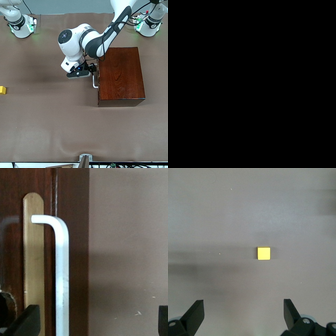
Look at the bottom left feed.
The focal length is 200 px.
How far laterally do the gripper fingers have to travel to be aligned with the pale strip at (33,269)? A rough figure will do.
Probably 6 centimetres to the left.
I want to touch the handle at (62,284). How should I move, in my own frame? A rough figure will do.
About 3 centimetres to the left, 2 centimetres up and 1 centimetre forward.
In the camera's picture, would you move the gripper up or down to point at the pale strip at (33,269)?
The answer is up.
